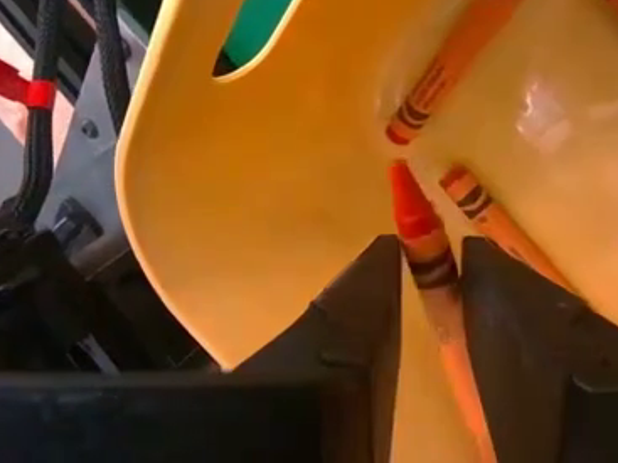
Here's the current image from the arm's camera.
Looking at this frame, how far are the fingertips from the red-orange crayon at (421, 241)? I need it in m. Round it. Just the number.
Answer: 0.01
